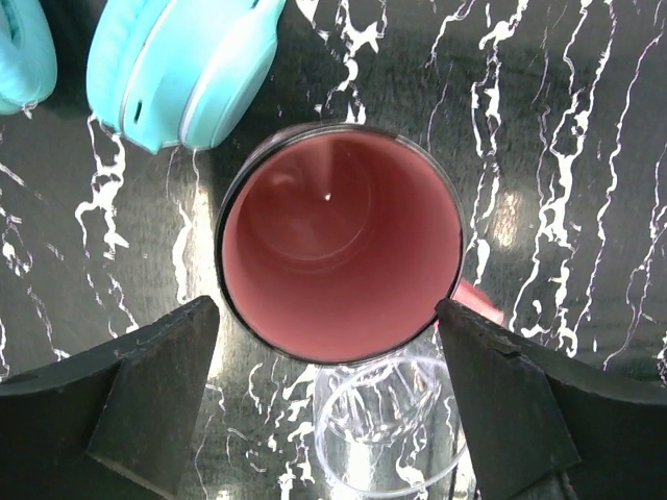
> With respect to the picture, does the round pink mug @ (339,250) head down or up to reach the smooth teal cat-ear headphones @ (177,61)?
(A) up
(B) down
A
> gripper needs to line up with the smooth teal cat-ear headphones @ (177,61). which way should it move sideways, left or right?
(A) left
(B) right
A
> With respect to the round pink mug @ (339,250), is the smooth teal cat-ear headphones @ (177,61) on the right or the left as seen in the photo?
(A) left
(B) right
A
